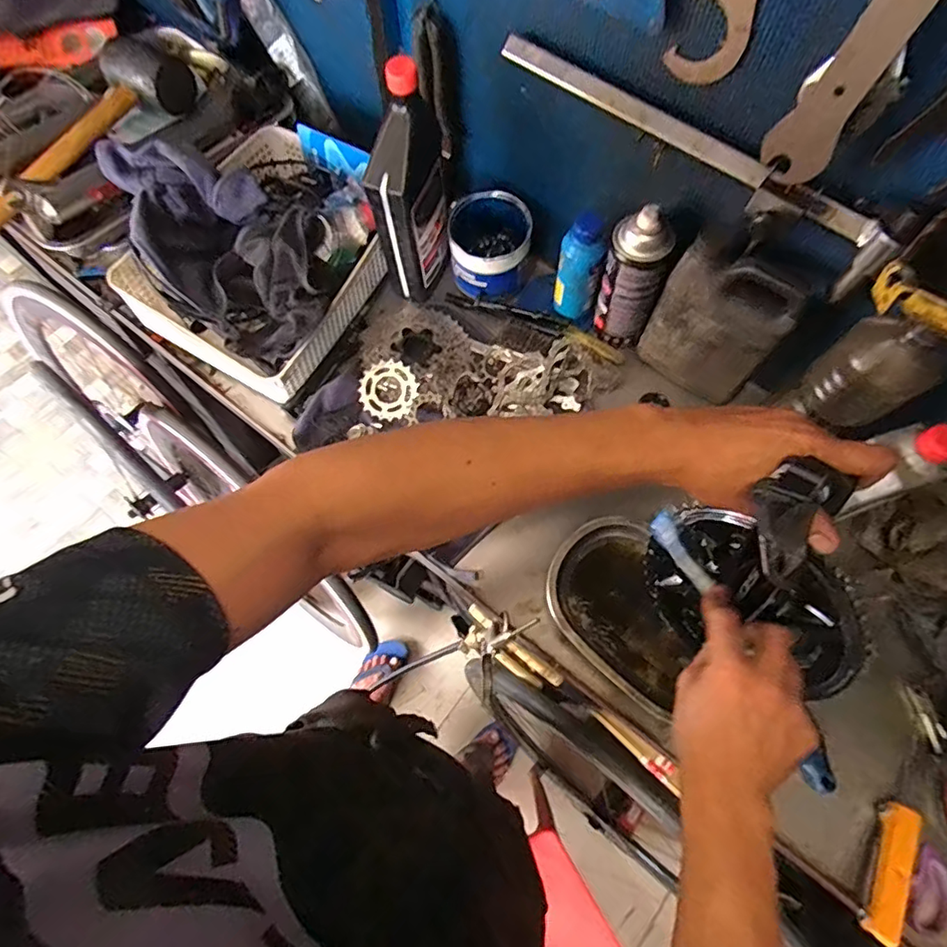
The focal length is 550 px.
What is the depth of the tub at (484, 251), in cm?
70.1
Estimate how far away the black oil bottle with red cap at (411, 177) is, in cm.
62.2
